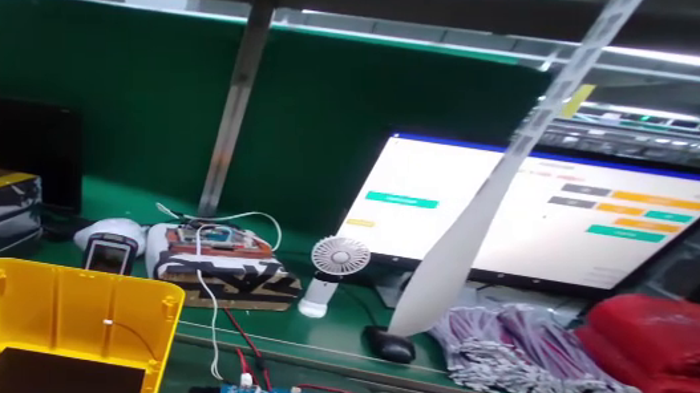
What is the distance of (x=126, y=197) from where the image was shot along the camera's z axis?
0.919 metres

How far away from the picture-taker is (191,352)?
547mm

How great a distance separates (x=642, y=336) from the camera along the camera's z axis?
0.795m

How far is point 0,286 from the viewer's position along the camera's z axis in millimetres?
376

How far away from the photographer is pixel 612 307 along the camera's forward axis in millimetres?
875

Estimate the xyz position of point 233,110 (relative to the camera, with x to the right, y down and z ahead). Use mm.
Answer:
(-223, -227, 862)

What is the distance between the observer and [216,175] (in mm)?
904

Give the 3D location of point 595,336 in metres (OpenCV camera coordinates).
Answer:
(0.394, 0.324, 0.868)

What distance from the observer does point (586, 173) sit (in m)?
0.872

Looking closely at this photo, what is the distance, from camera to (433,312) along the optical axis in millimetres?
458

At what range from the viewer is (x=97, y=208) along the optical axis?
826 millimetres

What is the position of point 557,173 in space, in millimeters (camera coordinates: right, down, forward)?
(298, -32, 854)
